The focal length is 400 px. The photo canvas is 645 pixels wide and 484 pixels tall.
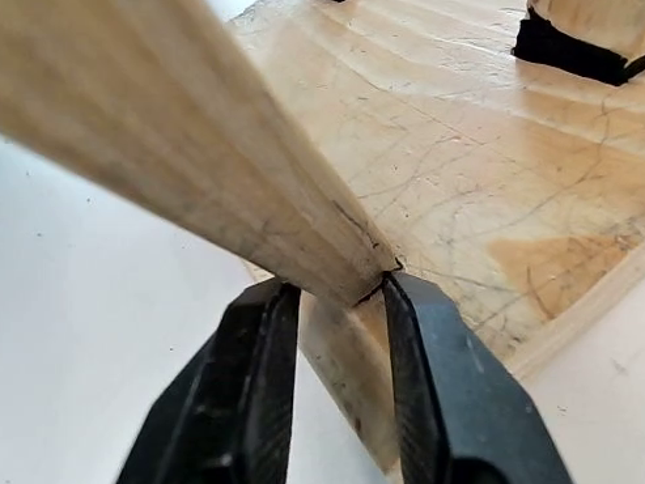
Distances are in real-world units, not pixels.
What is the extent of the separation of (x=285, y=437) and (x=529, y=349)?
61 millimetres

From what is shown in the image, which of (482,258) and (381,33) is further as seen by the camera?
(381,33)

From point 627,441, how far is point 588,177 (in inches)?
2.72

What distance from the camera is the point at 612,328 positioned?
95 mm

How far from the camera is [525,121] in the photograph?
134mm

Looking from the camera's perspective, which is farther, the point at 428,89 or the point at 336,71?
the point at 336,71

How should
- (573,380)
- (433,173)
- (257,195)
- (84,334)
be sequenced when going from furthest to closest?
(84,334) > (433,173) > (573,380) > (257,195)

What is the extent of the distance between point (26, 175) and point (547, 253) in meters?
0.351

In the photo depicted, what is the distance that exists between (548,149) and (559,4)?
0.056 m

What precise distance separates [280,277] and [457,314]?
0.119 ft

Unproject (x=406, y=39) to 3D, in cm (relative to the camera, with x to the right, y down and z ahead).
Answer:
(4.1, -9.7, 19.9)

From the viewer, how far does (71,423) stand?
152 mm

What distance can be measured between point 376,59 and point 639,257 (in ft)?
0.481

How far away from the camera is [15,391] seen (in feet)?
0.577

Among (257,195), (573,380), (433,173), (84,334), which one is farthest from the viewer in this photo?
(84,334)

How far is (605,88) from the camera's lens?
135 millimetres

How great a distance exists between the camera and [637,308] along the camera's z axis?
96 mm

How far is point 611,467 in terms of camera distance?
8.7 centimetres

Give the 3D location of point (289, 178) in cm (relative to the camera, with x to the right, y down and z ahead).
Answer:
(-0.5, -1.0, 6.4)

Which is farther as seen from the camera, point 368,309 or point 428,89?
point 428,89

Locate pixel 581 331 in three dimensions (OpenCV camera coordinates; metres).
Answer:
(0.064, 0.022, 0.096)

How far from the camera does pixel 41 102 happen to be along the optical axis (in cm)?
4.5

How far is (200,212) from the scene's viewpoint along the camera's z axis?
0.060 meters
